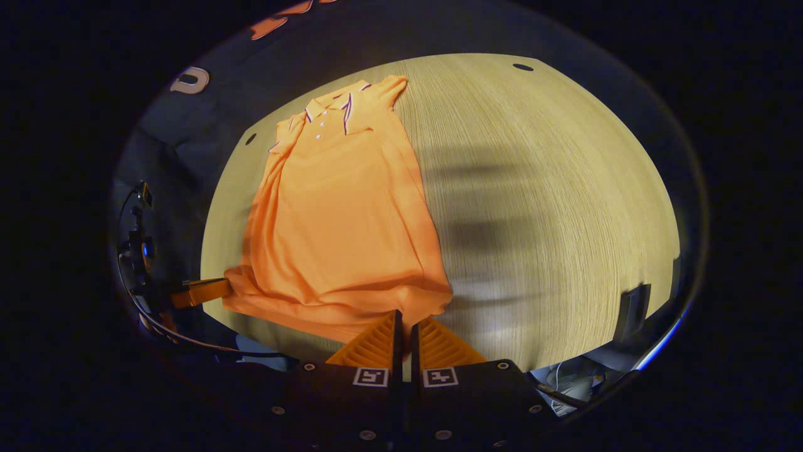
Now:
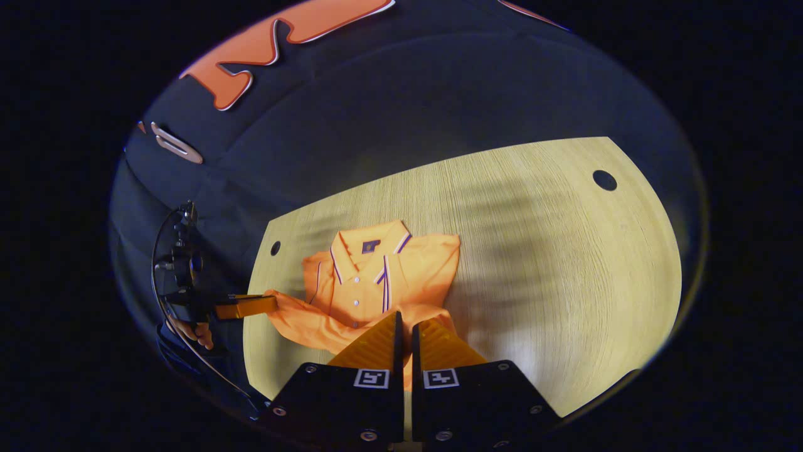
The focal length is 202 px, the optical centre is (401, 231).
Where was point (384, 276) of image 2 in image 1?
[344, 108]
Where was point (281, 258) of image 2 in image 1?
[254, 145]
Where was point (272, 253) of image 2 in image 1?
[245, 149]
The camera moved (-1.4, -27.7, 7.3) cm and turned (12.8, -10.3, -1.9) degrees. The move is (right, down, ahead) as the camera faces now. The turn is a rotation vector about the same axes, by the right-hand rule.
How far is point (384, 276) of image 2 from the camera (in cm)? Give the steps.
Same point in image 1: (344, 108)
Lens distortion: too large to triangulate
Estimated depth ~ 30.7 cm
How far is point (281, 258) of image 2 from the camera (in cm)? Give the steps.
Same point in image 1: (254, 145)
Lens distortion: too large to triangulate
Estimated depth ~ 48.3 cm
